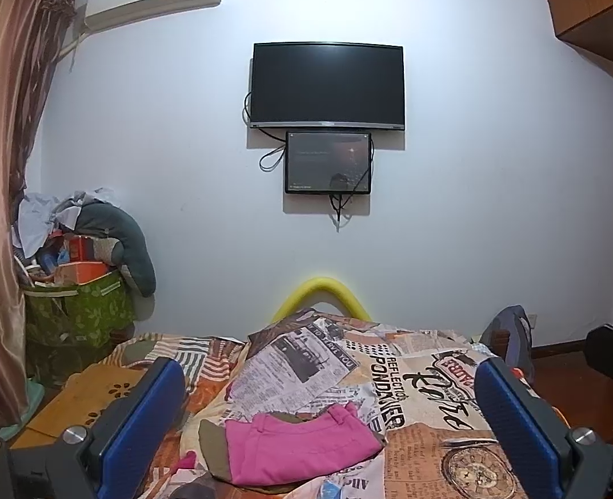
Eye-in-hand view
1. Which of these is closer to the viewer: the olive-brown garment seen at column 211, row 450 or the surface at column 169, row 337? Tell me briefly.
Going with the olive-brown garment seen at column 211, row 450.
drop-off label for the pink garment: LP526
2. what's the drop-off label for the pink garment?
the pink garment's drop-off label is LP526.
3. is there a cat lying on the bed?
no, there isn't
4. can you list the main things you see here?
there's a bed with a printed cover, folded pink and olive cloth, two wall-mounted screens, a curtain, a yellow curved tube, a backpack and a green bag piled with stuff.
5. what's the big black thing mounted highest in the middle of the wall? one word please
television
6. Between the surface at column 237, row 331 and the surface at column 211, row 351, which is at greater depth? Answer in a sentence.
That would be the surface at column 237, row 331.
